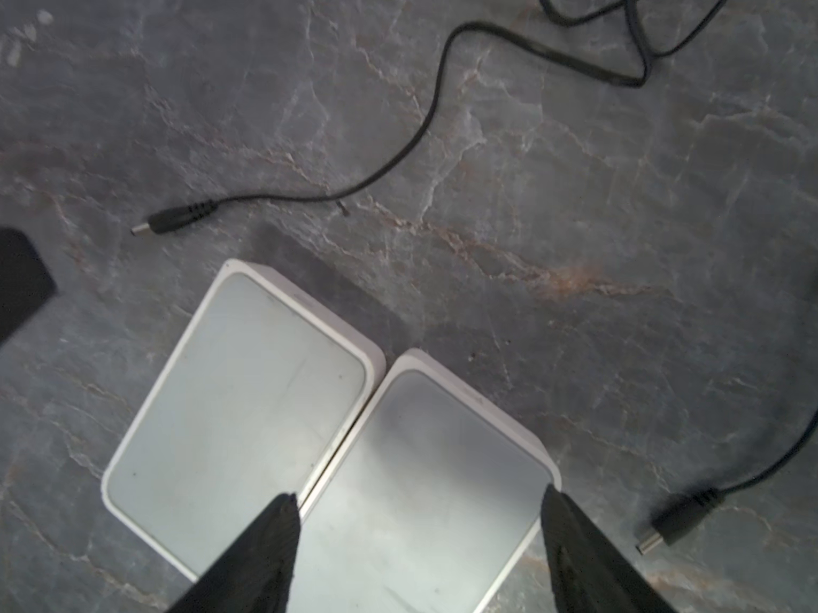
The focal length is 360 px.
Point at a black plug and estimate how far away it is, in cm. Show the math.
Location: (170, 219)
Opposite edges: (131, 230), (218, 206)
Span in the image = √((218 - 131)² + (230 - 206)²) = 90 px
True span ≈ 3.9 cm
Distance from the camera = focal length × true span / span in the image = 360 × 3.9 / 90 = 15.6 cm
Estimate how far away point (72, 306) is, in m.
0.163
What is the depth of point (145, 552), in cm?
16.0
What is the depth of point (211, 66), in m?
0.155
